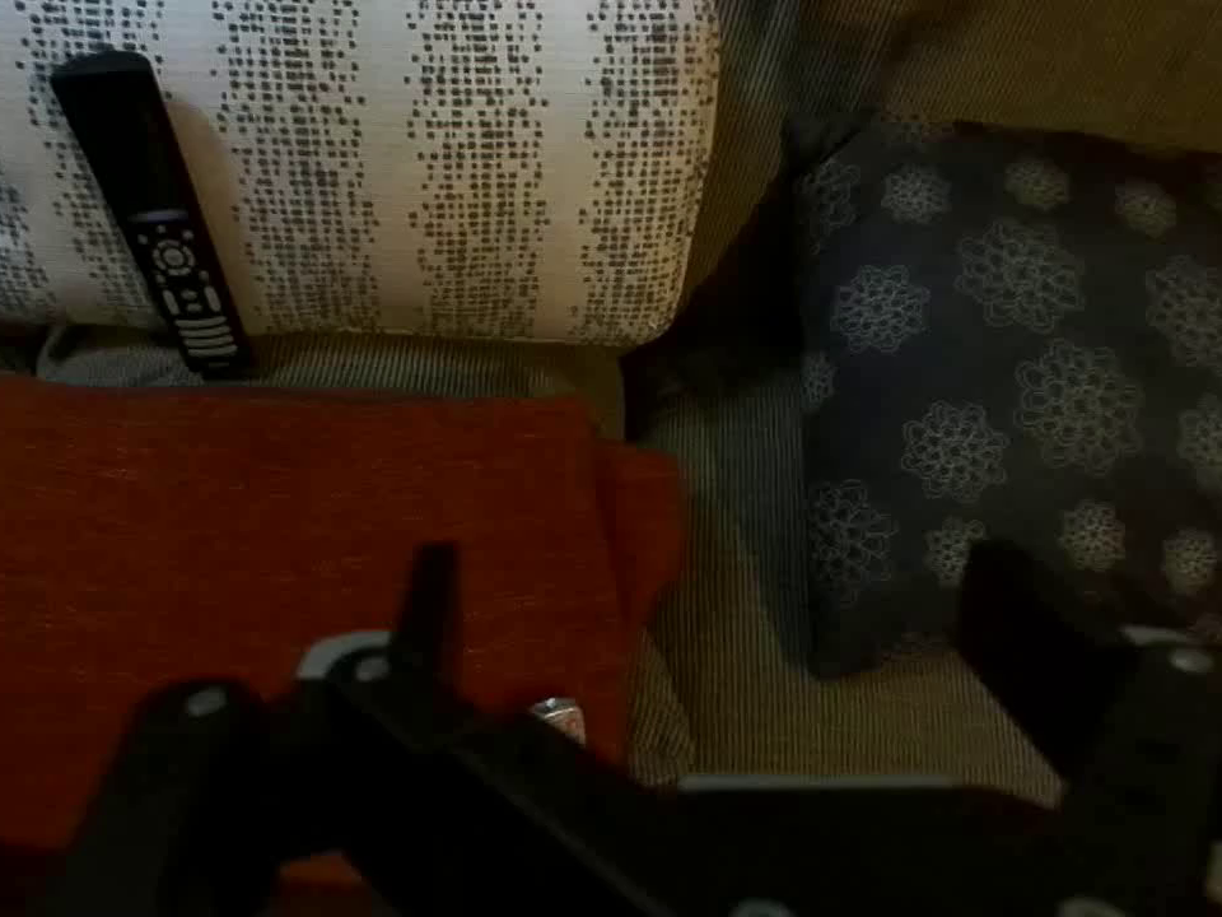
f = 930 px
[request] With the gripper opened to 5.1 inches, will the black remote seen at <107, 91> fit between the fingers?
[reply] Yes.
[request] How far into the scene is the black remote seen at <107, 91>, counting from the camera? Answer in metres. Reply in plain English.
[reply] Seen from the camera, the black remote seen at <107, 91> lies at a depth of 0.559 metres.
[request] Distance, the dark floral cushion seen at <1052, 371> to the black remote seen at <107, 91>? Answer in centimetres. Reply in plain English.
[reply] The black remote seen at <107, 91> lies at a distance from the dark floral cushion seen at <1052, 371> of about 68.2 centimetres.
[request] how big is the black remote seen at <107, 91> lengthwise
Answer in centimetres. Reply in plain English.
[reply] Taking its longest dimension, the black remote seen at <107, 91> measures about 23.2 centimetres.
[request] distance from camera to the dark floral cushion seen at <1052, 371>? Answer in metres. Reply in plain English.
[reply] From the lens, the dark floral cushion seen at <1052, 371> is about 0.710 metres away.
